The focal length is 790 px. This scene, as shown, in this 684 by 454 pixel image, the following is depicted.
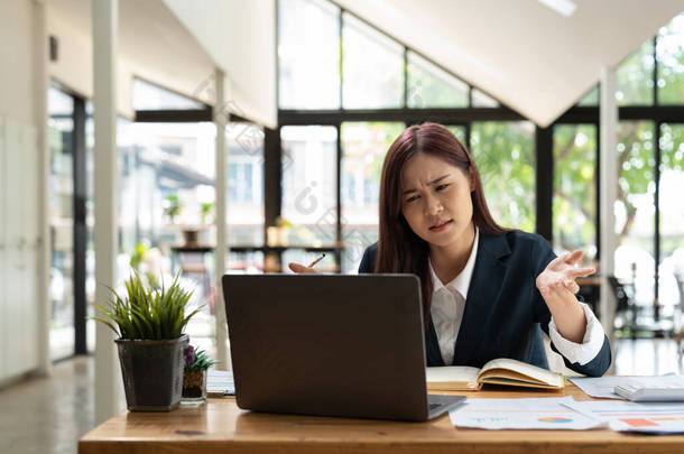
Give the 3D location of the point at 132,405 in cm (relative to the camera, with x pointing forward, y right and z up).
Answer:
(141, -38, -32)

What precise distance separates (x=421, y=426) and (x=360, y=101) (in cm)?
940

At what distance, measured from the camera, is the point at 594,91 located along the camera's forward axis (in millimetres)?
10109

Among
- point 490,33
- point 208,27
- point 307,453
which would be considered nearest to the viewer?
point 307,453

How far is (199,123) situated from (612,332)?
18.5 feet

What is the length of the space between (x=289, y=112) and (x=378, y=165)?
54.0 inches

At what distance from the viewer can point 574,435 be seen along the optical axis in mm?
1196

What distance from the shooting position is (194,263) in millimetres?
9703

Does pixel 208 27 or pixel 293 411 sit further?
pixel 208 27

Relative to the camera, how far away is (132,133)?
8.84 meters

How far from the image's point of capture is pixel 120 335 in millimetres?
1421

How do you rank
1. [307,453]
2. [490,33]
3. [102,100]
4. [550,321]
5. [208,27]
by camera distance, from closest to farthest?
[307,453] → [550,321] → [102,100] → [208,27] → [490,33]

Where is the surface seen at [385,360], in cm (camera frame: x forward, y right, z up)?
(126, 7, -21)

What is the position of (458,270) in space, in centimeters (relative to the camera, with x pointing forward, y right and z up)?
(199, 29, -11)

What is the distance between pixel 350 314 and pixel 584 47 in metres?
5.81

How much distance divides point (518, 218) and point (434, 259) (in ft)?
27.6

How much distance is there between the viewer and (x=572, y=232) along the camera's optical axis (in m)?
10.1

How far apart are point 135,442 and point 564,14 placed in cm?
551

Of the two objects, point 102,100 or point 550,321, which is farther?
point 102,100

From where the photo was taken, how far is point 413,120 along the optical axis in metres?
10.3

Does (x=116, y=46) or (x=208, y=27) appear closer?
(x=116, y=46)

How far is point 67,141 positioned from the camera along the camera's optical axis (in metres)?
7.70

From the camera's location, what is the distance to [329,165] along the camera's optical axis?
10.4 m
